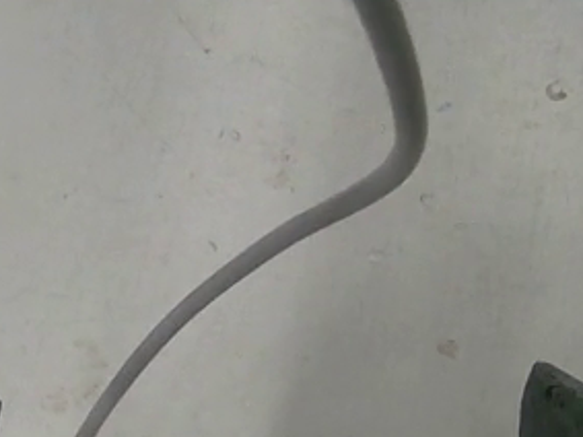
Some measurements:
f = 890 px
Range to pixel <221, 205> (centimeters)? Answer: 27.3 centimeters
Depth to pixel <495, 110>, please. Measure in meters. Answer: 0.254 meters
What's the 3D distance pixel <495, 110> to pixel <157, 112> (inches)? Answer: 4.3 inches
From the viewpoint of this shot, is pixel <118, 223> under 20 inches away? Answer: yes
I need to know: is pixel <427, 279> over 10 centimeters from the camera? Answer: yes
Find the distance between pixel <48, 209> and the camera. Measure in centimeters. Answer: 29.6 centimeters
